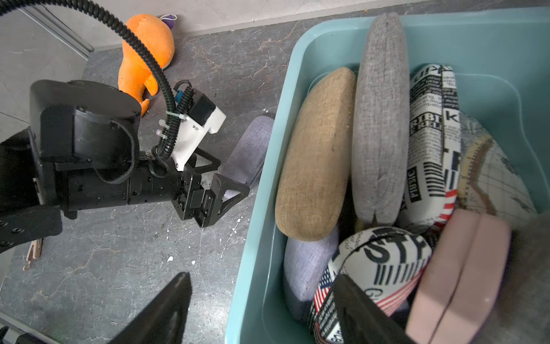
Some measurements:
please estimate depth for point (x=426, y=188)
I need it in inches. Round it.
6
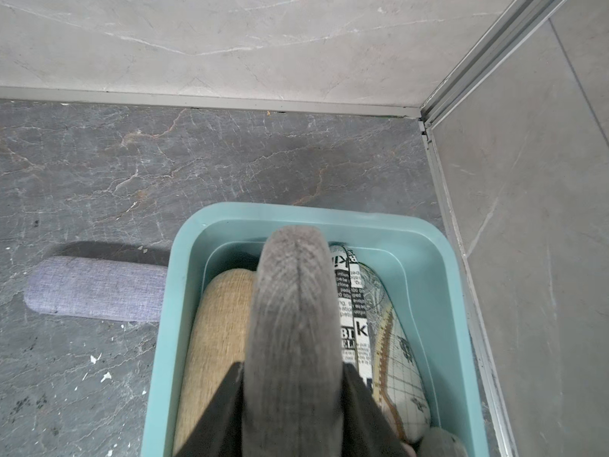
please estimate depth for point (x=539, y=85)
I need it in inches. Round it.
14
